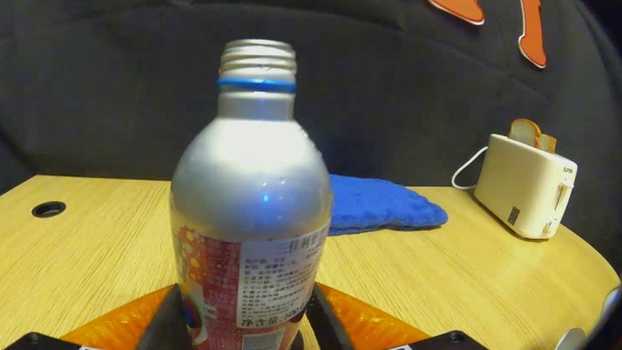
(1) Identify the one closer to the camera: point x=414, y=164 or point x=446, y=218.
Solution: Between point x=414, y=164 and point x=446, y=218, the one more in the foreground is point x=446, y=218.
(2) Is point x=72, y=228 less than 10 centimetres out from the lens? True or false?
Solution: False
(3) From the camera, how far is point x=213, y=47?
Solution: Point x=213, y=47 is at a depth of 34.4 centimetres.
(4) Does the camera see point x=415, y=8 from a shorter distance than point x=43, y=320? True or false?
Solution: False
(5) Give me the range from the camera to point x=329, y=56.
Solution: The photo places point x=329, y=56 at a depth of 39.7 centimetres.
